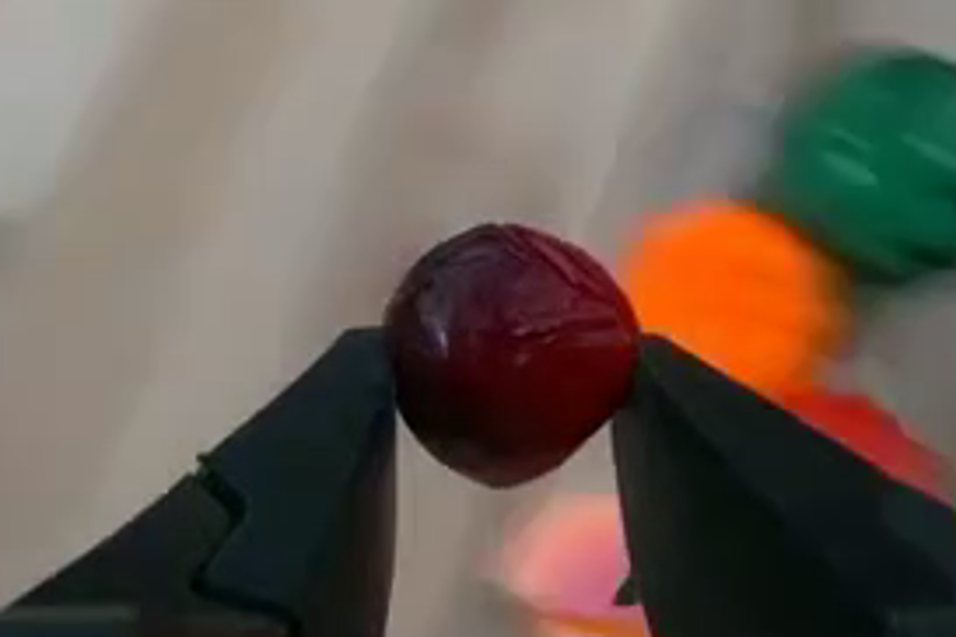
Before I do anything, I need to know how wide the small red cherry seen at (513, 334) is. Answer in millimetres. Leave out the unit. 22
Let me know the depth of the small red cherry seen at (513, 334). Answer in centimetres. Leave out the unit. 9.5
